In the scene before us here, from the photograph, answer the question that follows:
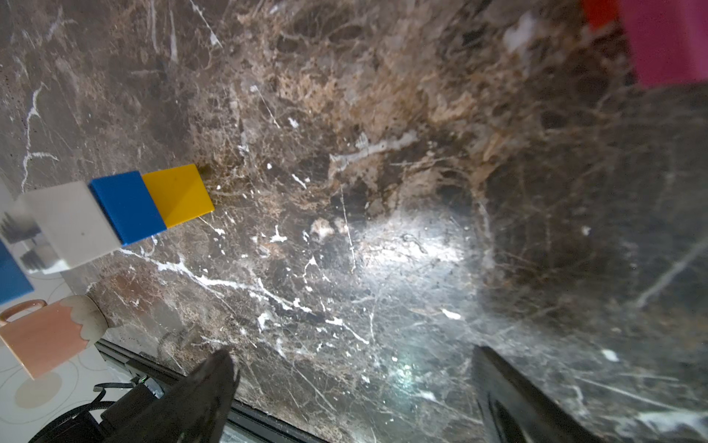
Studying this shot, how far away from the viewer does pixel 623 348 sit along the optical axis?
0.304 feet

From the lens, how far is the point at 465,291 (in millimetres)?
113

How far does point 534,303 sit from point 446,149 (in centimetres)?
6.9

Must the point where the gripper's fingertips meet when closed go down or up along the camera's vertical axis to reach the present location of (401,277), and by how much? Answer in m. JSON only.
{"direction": "up", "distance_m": 0.024}

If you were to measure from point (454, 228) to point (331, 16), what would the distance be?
94mm

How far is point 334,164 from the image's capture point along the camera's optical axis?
0.12 metres

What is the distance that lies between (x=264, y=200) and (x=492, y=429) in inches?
5.64

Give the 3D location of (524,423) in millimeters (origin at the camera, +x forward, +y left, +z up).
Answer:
(66, -46, -51)

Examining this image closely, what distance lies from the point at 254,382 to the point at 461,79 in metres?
0.29

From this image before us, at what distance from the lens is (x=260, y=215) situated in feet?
0.52

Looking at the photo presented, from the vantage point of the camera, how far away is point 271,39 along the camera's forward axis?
0.370 feet

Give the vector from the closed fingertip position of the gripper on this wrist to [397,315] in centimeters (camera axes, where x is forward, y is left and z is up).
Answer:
(4.0, -2.4, 0.3)

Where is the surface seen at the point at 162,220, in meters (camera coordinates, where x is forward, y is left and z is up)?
(0.134, 0.103, 0.000)

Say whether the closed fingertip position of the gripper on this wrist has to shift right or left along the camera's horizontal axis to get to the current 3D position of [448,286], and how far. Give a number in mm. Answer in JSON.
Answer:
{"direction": "right", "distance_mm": 44}

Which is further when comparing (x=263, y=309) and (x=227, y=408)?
(x=263, y=309)

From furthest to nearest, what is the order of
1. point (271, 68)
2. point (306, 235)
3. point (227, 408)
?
point (306, 235), point (271, 68), point (227, 408)

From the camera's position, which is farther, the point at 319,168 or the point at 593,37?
the point at 319,168

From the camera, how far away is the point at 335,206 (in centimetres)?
12.9

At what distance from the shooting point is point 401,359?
0.15 metres

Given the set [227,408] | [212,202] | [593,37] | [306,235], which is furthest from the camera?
[212,202]

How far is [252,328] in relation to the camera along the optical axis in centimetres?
21.3

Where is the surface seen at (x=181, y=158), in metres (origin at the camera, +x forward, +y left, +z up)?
(0.174, 0.120, 0.040)

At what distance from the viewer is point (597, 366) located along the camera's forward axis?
0.10 metres

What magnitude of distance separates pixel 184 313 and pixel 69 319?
11.95 inches

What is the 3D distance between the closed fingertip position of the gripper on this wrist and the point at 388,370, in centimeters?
7.3

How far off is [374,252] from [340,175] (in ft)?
0.13

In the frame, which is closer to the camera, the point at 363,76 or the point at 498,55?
the point at 498,55
